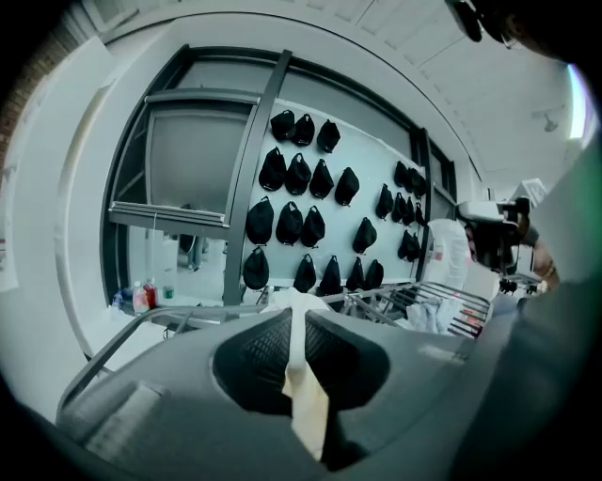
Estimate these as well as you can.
What's the depth of the spot at pixel (x=277, y=111) in this frame (inches)?
Around 30.4 inches.
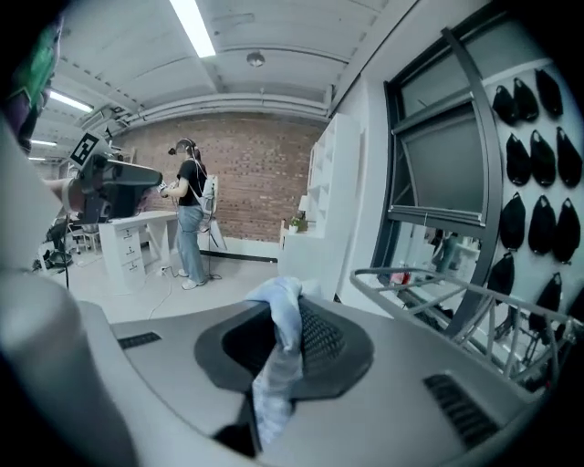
What's the depth of the spot at pixel (x=400, y=233) in this frame (inches)?
Around 48.0 inches.
